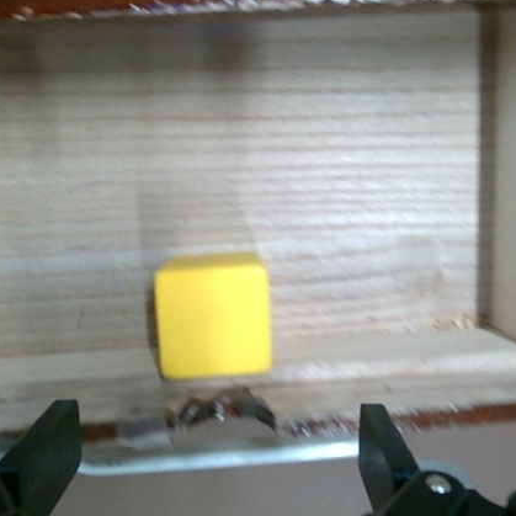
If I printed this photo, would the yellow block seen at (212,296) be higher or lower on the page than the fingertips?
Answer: higher
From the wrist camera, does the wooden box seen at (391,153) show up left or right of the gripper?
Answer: right
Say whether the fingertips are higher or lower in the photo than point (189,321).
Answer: lower
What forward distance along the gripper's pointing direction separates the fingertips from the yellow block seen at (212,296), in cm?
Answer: about 4.6 centimeters
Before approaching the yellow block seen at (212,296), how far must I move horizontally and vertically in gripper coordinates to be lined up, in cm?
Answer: left 0.7 centimeters, up 3.1 centimeters
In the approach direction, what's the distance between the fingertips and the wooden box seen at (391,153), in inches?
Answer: about 3.9 inches
